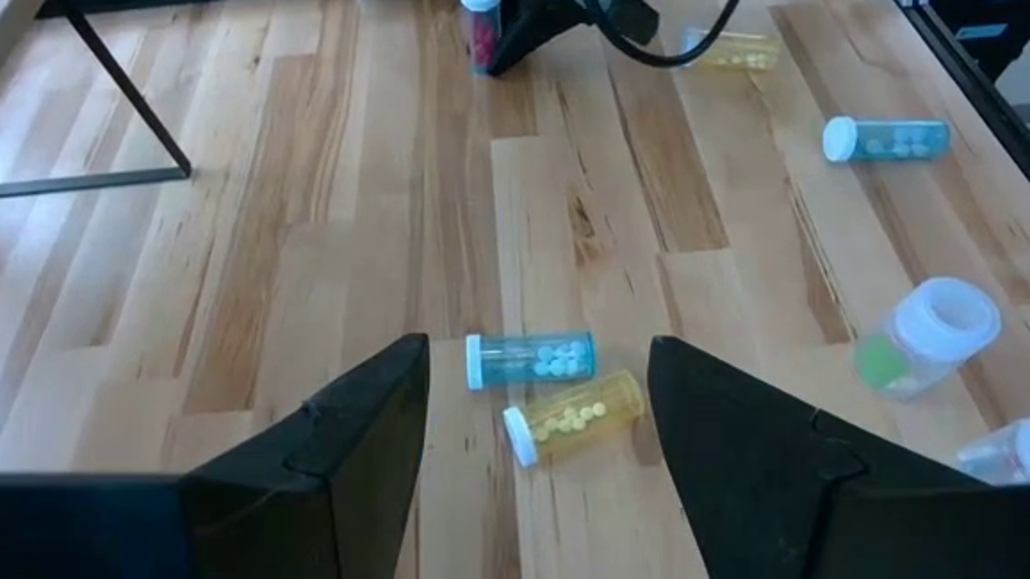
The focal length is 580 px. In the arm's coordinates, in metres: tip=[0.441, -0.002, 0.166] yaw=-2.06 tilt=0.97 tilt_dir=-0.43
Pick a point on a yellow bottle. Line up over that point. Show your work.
Yellow bottle: pixel (567, 419)
Spot straight below the gripper: (559, 535)
Error right in the image ≈ 0.007 m
Error up in the image ≈ 0.050 m
Image right, in the arm's axes = (cos(yaw), sin(yaw)) = (cos(-2.06), sin(-2.06)) = (-0.470, -0.883)
Image up, in the arm's axes = (-sin(yaw), cos(yaw)) = (0.883, -0.470)
Move = error right × image right + error up × image up = 0.007 × (-0.470, -0.883) + 0.050 × (0.883, -0.470) = (0.041, -0.030) m
New position = tip + move = (0.441, -0.002) + (0.041, -0.030) = (0.482, -0.032) m
Length of the move = √(0.041² + (-0.030)²) = 0.051 m
Already lined up (within 0.02 m)? 0.051 ≥ 0.02, so no
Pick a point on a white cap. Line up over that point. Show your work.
White cap: pixel (947, 318)
Spot straight below the gripper: (559, 535)
Error right in the image ≈ 0.160 m
Error up in the image ≈ 0.067 m
Image right, in the arm's axes = (cos(yaw), sin(yaw)) = (cos(-2.06), sin(-2.06)) = (-0.470, -0.883)
Image up, in the arm's axes = (-sin(yaw), cos(yaw)) = (0.883, -0.470)
Move = error right × image right + error up × image up = 0.160 × (-0.470, -0.883) + 0.067 × (0.883, -0.470) = (-0.016, -0.173) m
New position = tip + move = (0.441, -0.002) + (-0.016, -0.173) = (0.425, -0.175) m
Length of the move = √((-0.016)² + (-0.173)²) = 0.174 m
Already lined up (within 0.02 m)? 0.174 ≥ 0.02, so no
